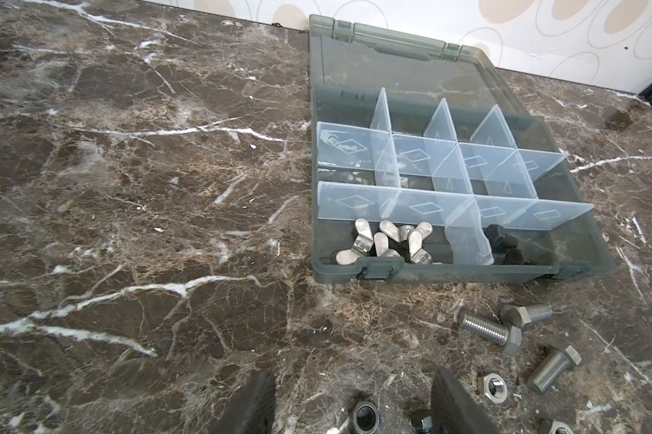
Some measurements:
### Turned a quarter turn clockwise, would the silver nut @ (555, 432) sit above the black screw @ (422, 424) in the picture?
no

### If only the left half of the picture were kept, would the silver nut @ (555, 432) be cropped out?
yes

